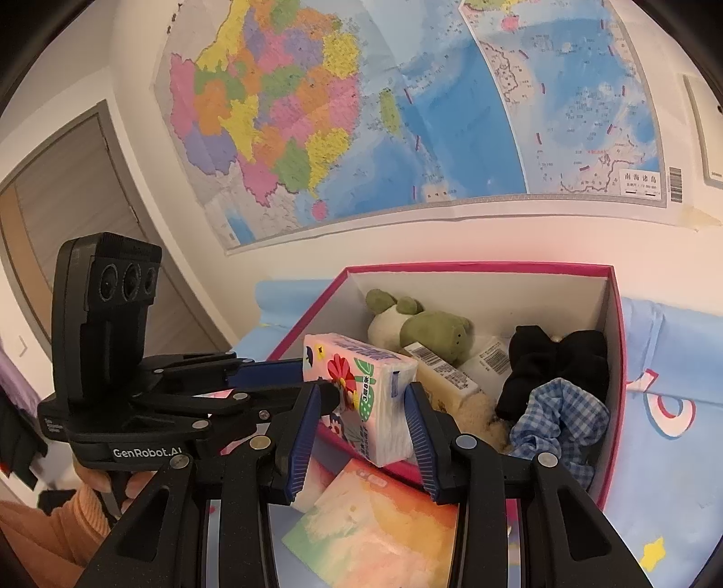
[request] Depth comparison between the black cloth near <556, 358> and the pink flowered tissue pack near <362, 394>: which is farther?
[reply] the black cloth
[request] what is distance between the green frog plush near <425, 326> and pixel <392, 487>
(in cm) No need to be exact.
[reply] 14 cm
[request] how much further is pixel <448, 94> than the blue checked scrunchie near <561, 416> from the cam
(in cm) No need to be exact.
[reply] 4 cm
